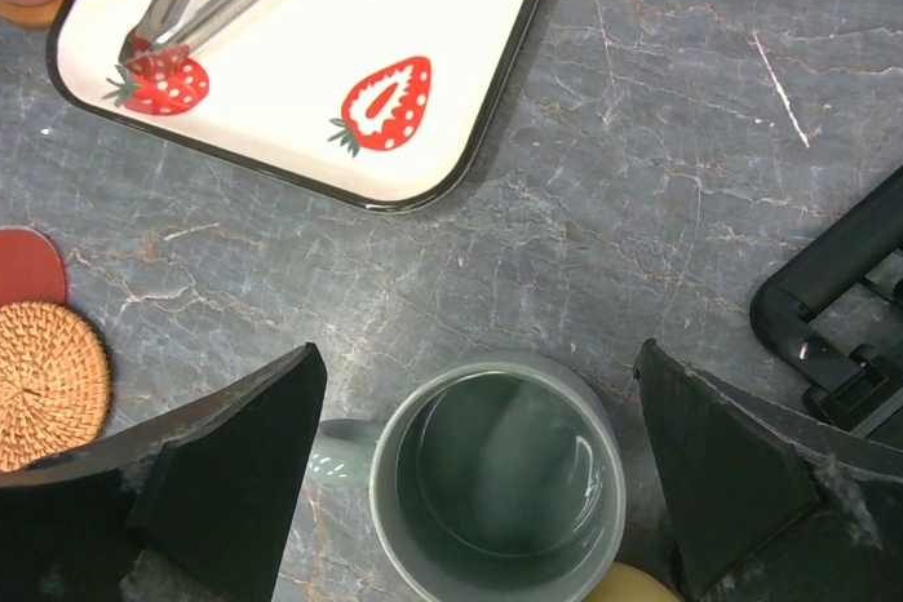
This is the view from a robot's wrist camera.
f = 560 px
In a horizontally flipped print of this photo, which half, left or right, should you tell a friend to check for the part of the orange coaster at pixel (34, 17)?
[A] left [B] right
[B]
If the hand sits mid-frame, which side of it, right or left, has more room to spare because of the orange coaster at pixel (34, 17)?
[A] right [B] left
[A]
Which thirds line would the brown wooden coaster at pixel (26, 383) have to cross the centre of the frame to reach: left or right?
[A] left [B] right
[B]
